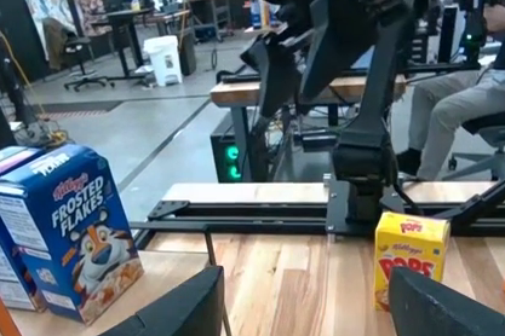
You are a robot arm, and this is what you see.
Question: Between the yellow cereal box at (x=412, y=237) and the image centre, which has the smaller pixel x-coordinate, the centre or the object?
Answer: the centre

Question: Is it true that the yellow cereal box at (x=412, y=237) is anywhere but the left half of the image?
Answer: yes

